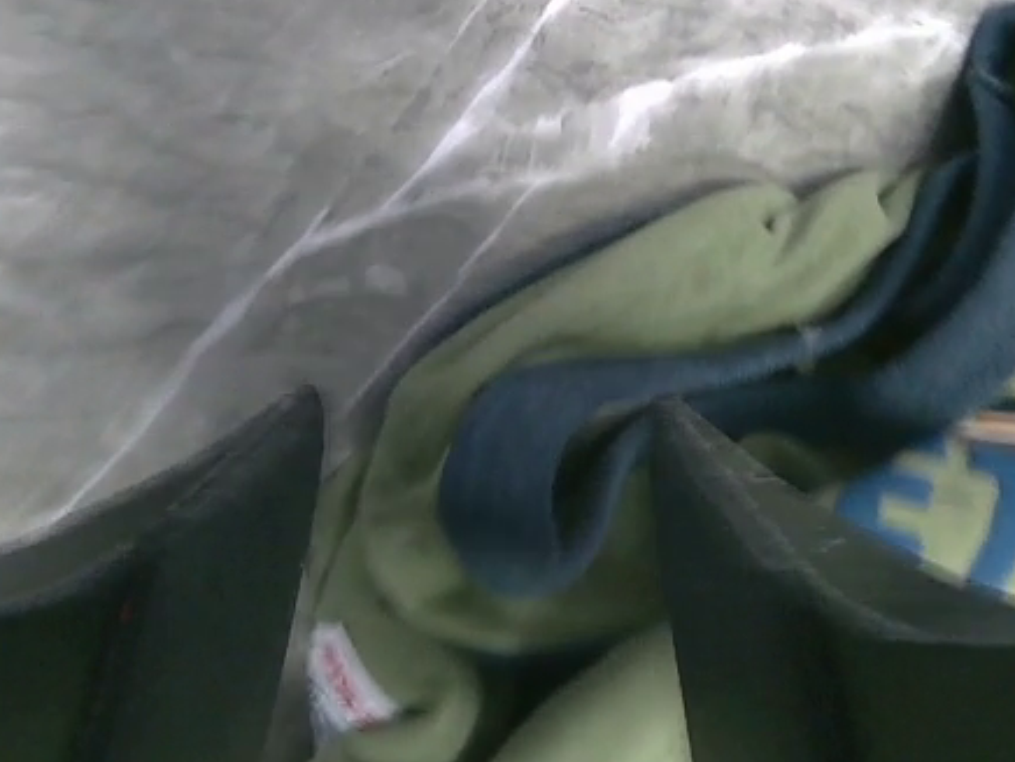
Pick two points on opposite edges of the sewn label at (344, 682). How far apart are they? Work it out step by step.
Real size ≈ 2.1 cm
Endpoints: (325, 623), (359, 728)
Apparent size = √((359 - 325)² + (728 - 623)²) = 110 px
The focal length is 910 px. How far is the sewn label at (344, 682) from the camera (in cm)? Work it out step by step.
Distance from the camera = focal length · real size / apparent size = 910 · 2.1 / 110 = 17.4 cm
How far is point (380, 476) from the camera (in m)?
0.169
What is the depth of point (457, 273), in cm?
17.0
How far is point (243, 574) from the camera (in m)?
0.107
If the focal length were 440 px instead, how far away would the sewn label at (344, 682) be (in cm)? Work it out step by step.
Distance from the camera = focal length · real size / apparent size = 440 · 2.1 / 110 = 8.4 cm
